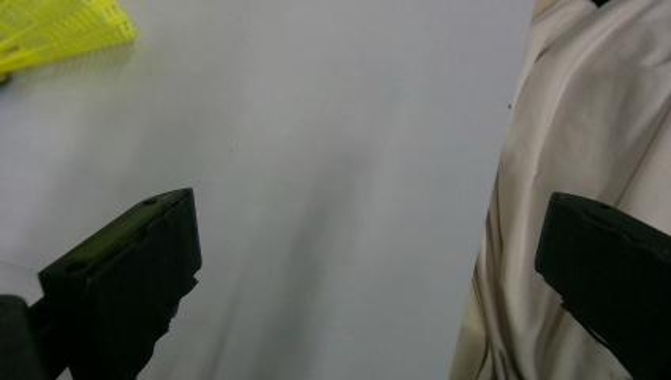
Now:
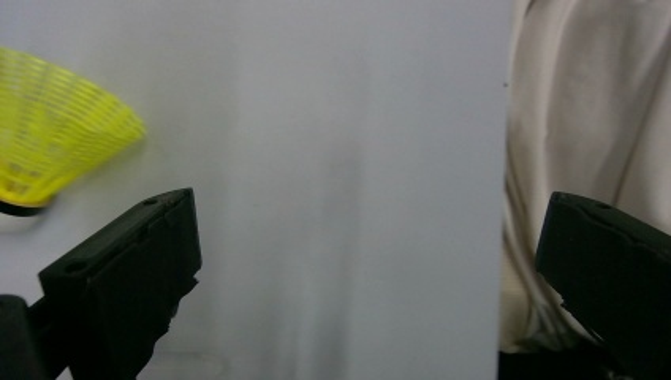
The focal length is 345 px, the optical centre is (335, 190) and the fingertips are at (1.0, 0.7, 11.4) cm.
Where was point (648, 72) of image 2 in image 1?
[642, 130]
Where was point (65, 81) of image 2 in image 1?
out of view
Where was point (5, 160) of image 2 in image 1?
out of view
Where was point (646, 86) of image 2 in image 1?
[639, 143]
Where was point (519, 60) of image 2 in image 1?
[524, 97]
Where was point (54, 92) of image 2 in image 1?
out of view
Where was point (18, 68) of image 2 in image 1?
out of view
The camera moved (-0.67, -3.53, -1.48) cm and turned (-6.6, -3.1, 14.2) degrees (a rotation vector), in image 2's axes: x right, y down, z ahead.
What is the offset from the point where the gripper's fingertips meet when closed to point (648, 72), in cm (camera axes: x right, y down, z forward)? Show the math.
In image 1: (642, 130)
Lens distortion: small
Without the rotation = (642, 130) rotated by (6.6, 3.1, -14.2) degrees = (659, 0)
Parallax in y = 0 - 72 = -72 px
Pixels from centre = 0 - 190 = -190 px
Depth = (focal length * move down - pixels from centre * move ahead) / parallax = (345 * (-3.53) - (-190) * (-1.48)) / (-72) = (-1217.85 - 281.2) / (-72) = -1499.05 / (-72) = 20.8 cm
Right of the camera ~ 19.0 cm
Down from the camera ~ -7.2 cm
From the fingertips = (right, down, depth) - fingertips = (19.0, -7.2, 20.8) - (1.0, 0.7, 11.4) = (18.0, -7.9, 9.4) cm
Would the fingertips close on that exact spot? no
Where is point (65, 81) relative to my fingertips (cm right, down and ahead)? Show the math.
In image 1: out of view, so can't triangulate
Estimated depth ~ 15.6 cm
Right of the camera ~ -12.4 cm
Down from the camera ~ -5.0 cm
From the fingertips = (right, down, depth) - fingertips = (-12.4, -5.0, 15.6) - (1.0, 0.7, 11.4) = (-13.4, -5.7, 4.2) cm
Would the fingertips close on that exact spot? no
